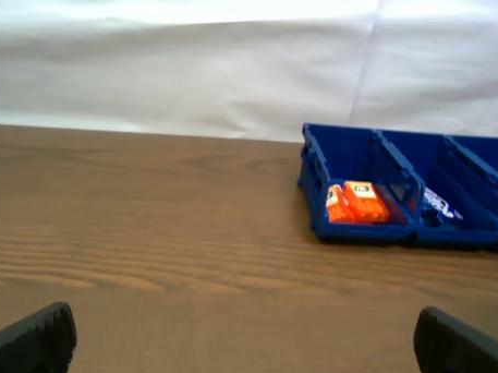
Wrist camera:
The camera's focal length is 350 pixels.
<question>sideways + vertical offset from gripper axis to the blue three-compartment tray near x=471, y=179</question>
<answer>Right: 25.6 centimetres, down: 9.2 centimetres.</answer>
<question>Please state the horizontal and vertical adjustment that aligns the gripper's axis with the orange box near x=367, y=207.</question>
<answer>Right: 12.6 centimetres, down: 11.0 centimetres.</answer>
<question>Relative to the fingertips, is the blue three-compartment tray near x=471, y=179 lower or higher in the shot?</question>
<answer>Higher.</answer>
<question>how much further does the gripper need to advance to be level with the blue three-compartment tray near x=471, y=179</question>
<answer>32.7 centimetres.</answer>
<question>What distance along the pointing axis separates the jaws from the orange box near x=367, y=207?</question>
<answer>28.1 centimetres.</answer>
